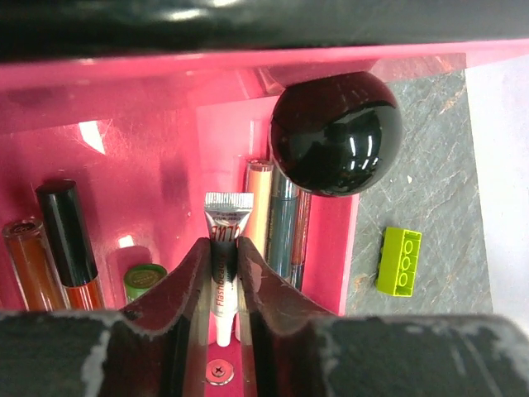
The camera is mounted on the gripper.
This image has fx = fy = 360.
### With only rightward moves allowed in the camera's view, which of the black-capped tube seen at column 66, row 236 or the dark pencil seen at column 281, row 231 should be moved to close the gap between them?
The black-capped tube.

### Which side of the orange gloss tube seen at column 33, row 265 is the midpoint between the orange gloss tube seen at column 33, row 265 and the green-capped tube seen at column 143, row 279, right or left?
Right.

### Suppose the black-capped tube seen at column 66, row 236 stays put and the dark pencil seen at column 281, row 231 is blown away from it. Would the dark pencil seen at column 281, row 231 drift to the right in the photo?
Yes.

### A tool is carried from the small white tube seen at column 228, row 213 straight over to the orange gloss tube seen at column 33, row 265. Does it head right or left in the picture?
Left.

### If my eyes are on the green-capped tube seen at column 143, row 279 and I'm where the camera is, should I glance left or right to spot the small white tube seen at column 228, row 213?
Right.

